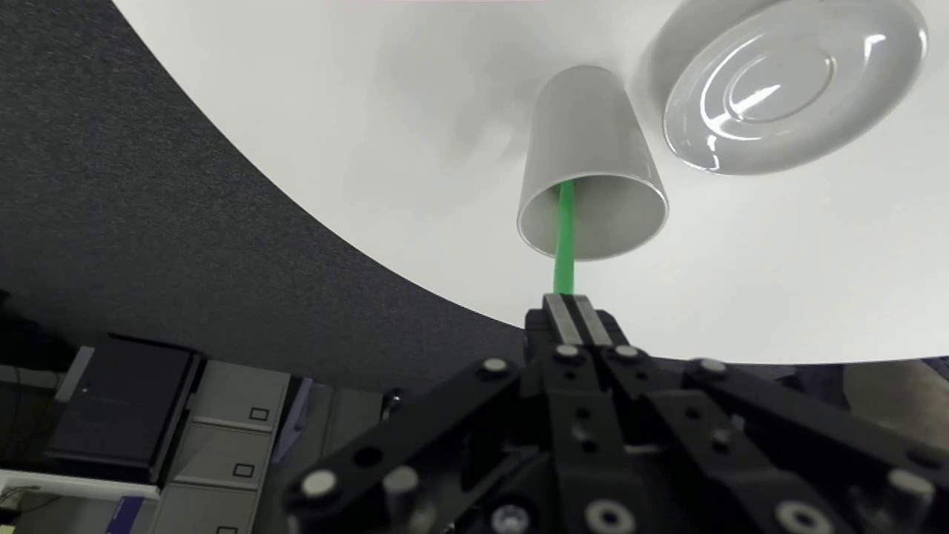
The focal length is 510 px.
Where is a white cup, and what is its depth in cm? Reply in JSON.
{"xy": [588, 149], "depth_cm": 28.0}
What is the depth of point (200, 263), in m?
2.02
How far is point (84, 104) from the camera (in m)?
1.35
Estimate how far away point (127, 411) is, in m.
2.53
